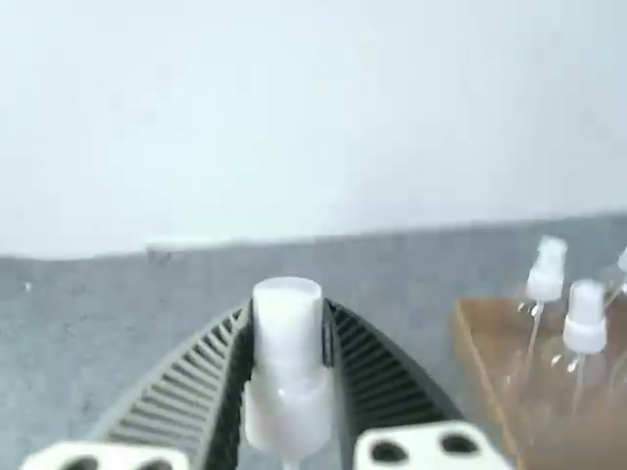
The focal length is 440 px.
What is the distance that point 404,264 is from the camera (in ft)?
1.524

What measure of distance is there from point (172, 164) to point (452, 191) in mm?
335

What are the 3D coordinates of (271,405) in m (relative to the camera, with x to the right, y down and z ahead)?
(-0.011, 0.048, 0.125)

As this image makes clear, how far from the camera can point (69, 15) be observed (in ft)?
1.364

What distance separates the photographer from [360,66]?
0.450 meters

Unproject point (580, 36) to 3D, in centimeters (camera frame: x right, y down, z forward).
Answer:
(26.0, -19.5, 42.8)

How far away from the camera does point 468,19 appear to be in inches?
16.55

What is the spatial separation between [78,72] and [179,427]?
47.6cm

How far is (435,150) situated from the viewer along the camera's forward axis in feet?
1.659

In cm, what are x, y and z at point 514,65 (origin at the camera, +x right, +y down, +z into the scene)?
(20.4, -17.4, 44.7)

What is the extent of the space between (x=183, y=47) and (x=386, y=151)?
0.240 meters

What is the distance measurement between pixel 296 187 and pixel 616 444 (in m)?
0.383

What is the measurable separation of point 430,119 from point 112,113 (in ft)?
1.137

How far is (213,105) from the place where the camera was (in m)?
0.477

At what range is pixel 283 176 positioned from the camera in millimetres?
522

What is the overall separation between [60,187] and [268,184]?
25.0cm

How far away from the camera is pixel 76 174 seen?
52.2 centimetres

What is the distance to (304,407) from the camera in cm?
12.6
